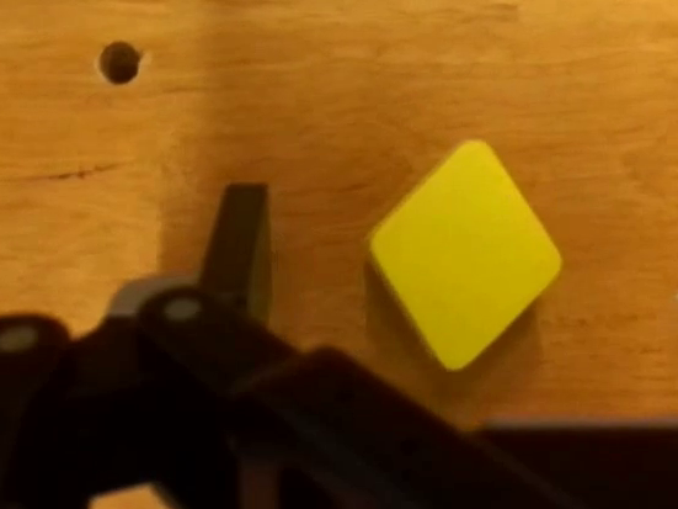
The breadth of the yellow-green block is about 1.3 inches.
